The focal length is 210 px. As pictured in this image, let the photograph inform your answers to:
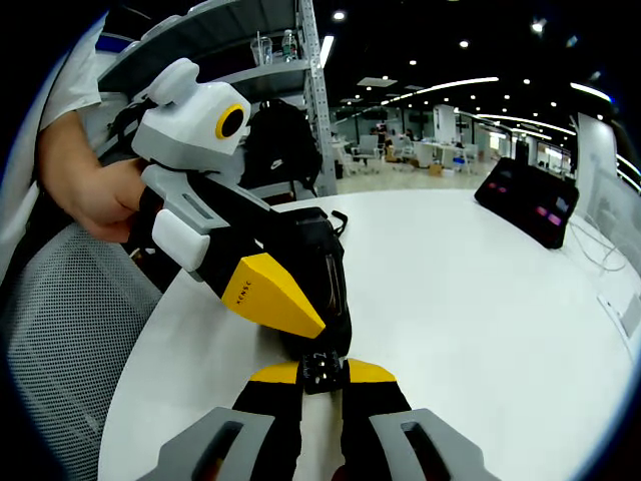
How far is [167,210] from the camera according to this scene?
0.258ft

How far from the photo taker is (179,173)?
0.325 ft

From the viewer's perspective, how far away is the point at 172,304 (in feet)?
0.695

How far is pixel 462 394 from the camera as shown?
9.8 cm

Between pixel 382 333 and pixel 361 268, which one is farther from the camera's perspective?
pixel 361 268

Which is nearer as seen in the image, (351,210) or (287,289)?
(287,289)

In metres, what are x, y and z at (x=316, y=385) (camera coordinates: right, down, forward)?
(-0.004, 0.073, 0.102)

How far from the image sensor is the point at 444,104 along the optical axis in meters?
3.824

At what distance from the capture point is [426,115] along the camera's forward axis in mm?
4346

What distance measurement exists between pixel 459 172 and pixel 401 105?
8.447ft

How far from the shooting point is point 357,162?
4.513 meters

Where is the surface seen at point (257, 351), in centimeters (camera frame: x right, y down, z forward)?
(-5.5, 8.1, 15.7)

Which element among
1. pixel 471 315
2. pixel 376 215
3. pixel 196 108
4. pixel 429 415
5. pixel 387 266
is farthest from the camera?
pixel 376 215

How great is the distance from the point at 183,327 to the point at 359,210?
0.354m

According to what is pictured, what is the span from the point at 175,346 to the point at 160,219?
0.495 feet

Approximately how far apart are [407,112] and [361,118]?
1.316 m

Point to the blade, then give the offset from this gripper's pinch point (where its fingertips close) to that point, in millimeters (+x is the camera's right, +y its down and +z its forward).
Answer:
(321,368), offset (-6, 4, -16)

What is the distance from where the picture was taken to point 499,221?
300mm
